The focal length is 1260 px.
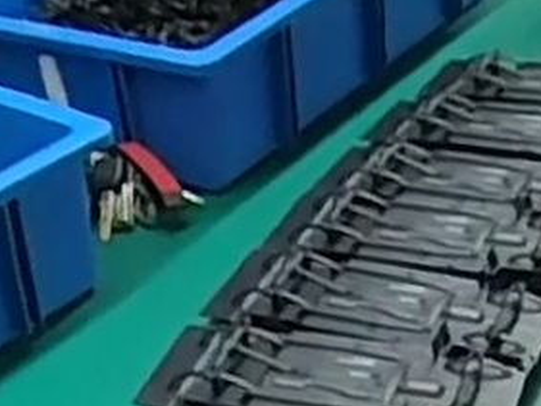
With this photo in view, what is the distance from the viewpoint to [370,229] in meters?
0.775

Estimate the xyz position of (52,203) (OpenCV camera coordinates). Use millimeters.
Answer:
(-125, 0, 718)

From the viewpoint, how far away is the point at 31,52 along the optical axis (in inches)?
34.47

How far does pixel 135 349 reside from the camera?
2.344 feet

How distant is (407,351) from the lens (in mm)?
661

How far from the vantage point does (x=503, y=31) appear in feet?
3.406

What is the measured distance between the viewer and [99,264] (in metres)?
0.799

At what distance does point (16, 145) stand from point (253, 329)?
19.8cm

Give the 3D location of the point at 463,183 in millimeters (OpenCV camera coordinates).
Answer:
(124, -13, 825)

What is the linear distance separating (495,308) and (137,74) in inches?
11.33

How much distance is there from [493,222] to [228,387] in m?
0.209

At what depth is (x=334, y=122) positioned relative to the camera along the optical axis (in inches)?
37.26

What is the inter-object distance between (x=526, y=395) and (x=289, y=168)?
300 millimetres

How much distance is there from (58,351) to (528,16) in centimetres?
53.9

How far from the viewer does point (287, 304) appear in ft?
2.340

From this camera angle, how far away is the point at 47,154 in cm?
71.5

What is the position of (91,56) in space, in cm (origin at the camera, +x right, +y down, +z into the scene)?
(-12.0, -9.8, 83.6)
